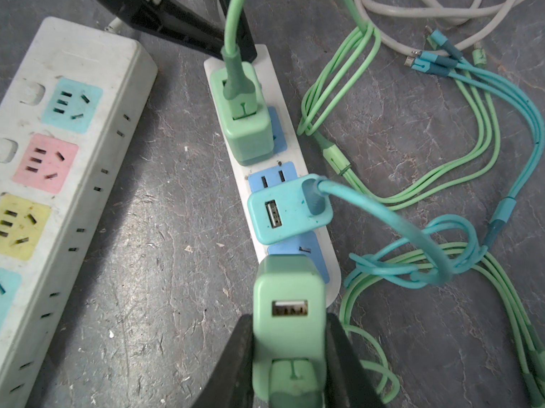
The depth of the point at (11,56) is 222 mm.
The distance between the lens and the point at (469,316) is 177 mm.
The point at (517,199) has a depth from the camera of 188 mm.
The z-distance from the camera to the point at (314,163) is 199 mm.
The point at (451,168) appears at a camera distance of 186 mm.
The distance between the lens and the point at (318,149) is 200 mm.
